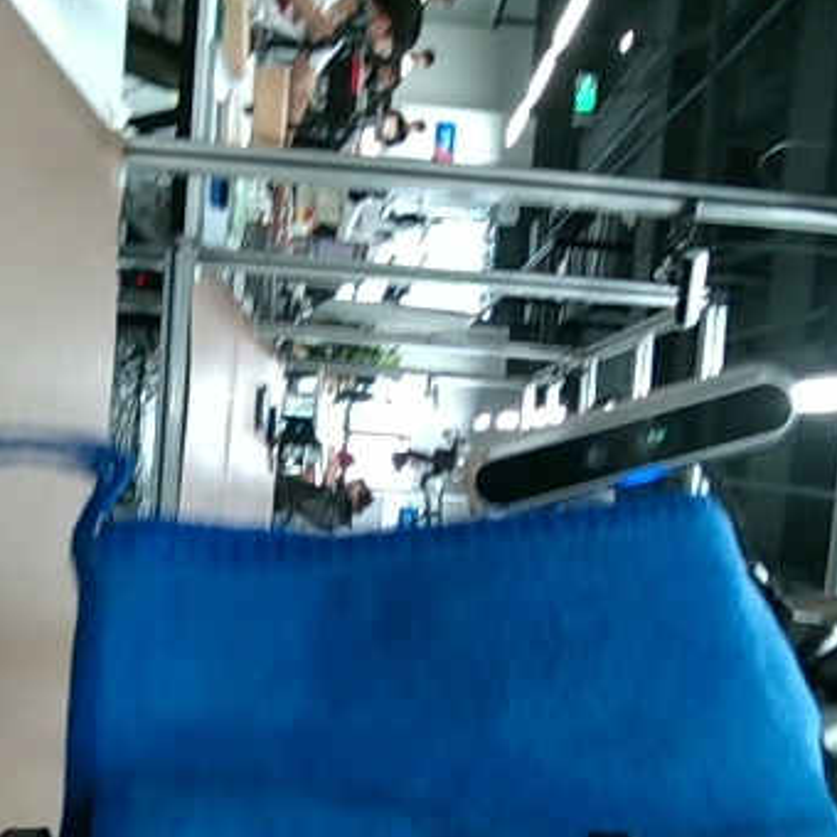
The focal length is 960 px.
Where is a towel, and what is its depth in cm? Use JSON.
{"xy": [422, 793], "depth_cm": 16.4}
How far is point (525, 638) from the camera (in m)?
0.174
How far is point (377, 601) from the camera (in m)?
0.174
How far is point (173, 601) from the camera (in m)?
0.164
